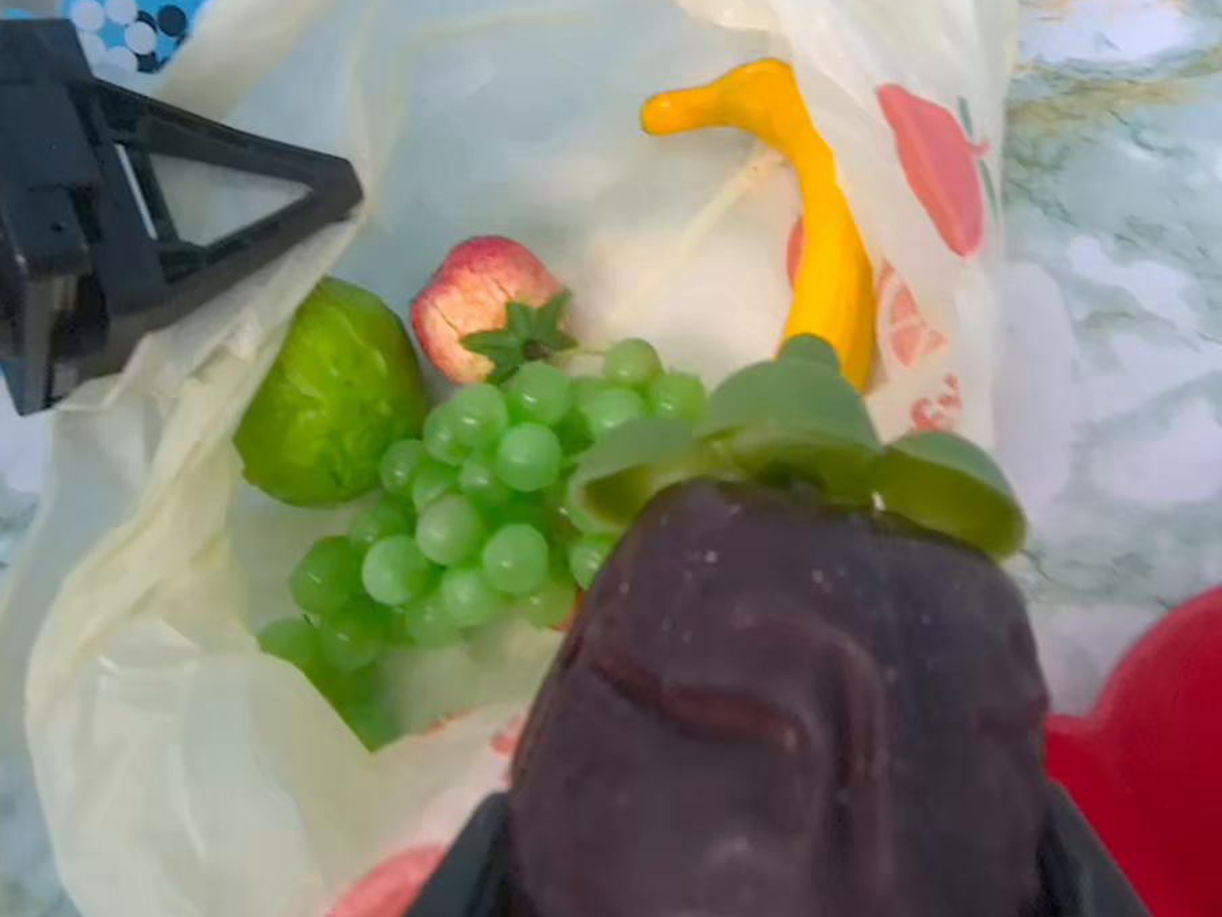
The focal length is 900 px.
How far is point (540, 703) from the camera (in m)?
0.09
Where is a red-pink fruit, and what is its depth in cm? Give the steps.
Pixel: (487, 272)
Edge pixels: (428, 360), (525, 247)
Size in the image = sqrt((525 - 428)^2 + (360 - 247)^2) = 149 px
True size: about 4.9 cm
Depth = focal length * true size / size in the image = 900 * 4.9 / 149 = 29.6 cm
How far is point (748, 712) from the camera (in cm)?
7.6
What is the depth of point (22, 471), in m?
0.41
